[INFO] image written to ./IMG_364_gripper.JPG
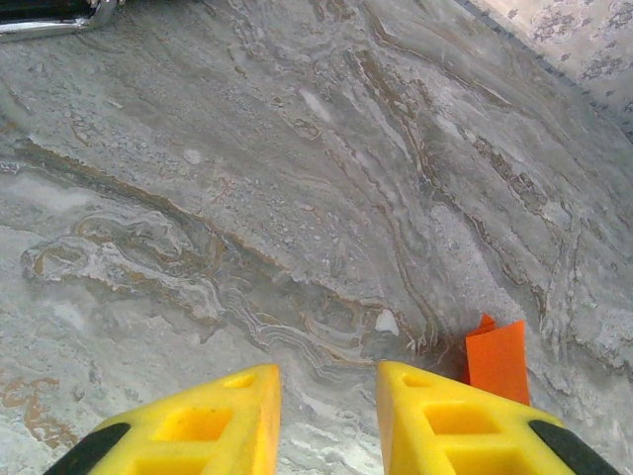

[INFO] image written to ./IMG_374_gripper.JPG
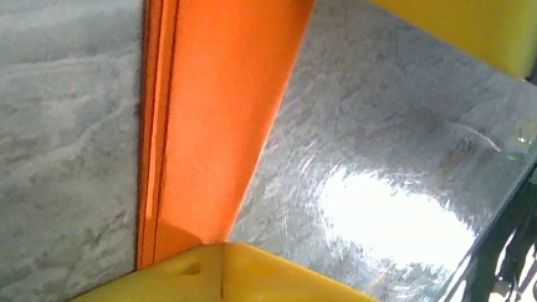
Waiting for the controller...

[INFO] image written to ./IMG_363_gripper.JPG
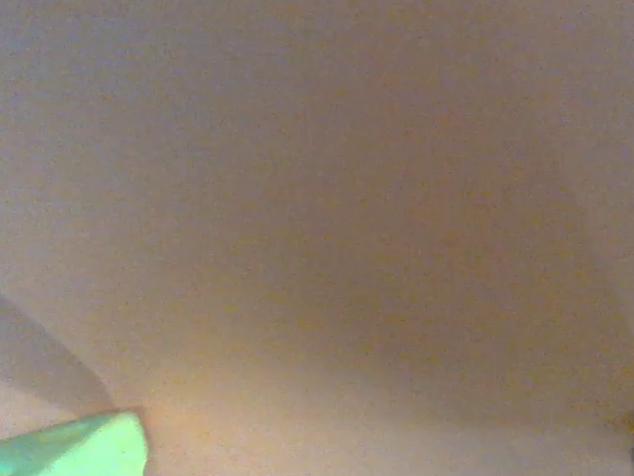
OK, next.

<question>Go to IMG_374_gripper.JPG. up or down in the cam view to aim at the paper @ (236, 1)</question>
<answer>up</answer>
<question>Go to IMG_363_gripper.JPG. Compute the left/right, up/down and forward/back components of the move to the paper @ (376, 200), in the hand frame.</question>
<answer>left 0.2 cm / up 4.6 cm / forward 0.4 cm</answer>
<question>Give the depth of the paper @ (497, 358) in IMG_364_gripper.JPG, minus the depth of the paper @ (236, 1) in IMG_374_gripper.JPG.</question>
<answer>23.9 cm</answer>
